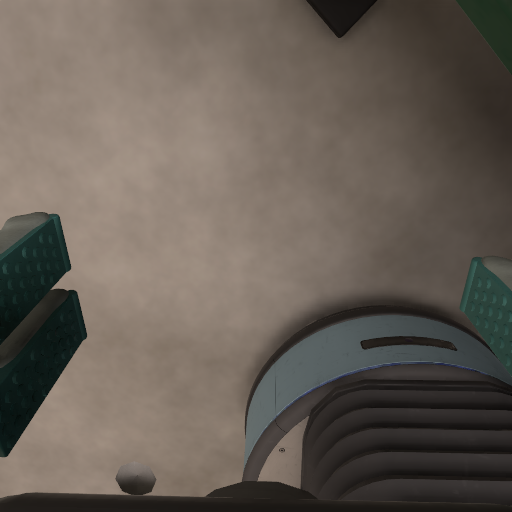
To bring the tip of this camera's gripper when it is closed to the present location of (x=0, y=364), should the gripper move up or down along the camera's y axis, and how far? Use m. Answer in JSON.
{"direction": "down", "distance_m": 0.019}

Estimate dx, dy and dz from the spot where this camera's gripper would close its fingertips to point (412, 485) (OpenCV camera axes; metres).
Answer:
(0.152, 0.220, 0.290)

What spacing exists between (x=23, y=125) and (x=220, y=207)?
0.351 m

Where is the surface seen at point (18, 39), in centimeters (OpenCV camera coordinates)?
(-36.8, -33.6, 66.1)

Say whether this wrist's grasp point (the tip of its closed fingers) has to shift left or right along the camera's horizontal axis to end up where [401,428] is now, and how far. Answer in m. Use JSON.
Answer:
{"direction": "right", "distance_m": 0.165}

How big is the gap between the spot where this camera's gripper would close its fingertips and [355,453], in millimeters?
428

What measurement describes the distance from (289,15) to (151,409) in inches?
30.94

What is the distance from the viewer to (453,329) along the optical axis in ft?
2.312

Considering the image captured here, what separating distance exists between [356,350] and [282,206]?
271 millimetres

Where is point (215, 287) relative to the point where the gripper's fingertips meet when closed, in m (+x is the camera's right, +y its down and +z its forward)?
(-0.080, 0.052, 0.668)

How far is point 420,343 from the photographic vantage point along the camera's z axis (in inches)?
24.79

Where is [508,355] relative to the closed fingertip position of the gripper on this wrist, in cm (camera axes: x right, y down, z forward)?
(6.0, 1.8, -2.5)

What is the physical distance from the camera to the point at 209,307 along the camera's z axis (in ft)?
2.678

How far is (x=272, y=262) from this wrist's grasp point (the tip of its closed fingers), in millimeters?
648

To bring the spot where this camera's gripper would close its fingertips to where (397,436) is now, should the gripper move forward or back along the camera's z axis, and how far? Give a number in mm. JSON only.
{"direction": "forward", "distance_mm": 353}

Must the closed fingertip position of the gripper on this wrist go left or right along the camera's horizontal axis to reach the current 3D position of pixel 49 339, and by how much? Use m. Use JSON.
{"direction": "left", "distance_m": 0.061}

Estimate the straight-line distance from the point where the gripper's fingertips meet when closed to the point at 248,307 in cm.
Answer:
68.8

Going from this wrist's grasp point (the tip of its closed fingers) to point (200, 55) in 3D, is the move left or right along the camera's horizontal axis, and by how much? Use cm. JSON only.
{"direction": "left", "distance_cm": 9.0}

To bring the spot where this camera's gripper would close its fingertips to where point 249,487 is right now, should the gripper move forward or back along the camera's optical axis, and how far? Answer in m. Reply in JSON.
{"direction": "back", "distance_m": 0.108}

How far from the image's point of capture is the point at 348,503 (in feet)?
0.072
